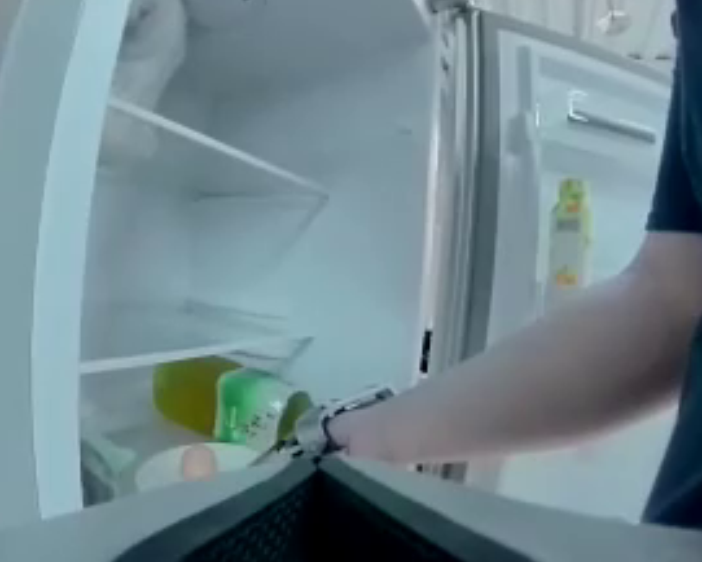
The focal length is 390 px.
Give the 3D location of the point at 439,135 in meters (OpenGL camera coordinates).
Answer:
(0.116, 0.188, -0.486)

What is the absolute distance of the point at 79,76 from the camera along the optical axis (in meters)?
0.102

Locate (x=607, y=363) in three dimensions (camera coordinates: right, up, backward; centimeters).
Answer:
(17.2, -5.6, -23.7)

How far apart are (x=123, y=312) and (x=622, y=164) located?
30.05 inches

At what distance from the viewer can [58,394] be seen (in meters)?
0.108

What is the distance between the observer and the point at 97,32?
0.342 ft

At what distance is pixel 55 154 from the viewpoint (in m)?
0.099

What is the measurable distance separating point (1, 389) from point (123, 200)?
52.8cm

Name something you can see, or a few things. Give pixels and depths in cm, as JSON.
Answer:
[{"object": "open fridge", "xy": [255, 50], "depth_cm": 50.5}]

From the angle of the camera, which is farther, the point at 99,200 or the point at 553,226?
the point at 99,200

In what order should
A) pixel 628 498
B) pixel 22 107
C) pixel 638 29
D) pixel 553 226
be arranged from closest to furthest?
pixel 22 107, pixel 553 226, pixel 628 498, pixel 638 29

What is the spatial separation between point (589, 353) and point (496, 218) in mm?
247

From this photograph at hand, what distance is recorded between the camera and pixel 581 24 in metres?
2.242

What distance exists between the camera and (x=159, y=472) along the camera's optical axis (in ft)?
1.318

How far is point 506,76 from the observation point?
17.92 inches

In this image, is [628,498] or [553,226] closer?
[553,226]

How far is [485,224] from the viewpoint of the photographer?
457mm

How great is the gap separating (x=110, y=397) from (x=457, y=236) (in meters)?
0.547
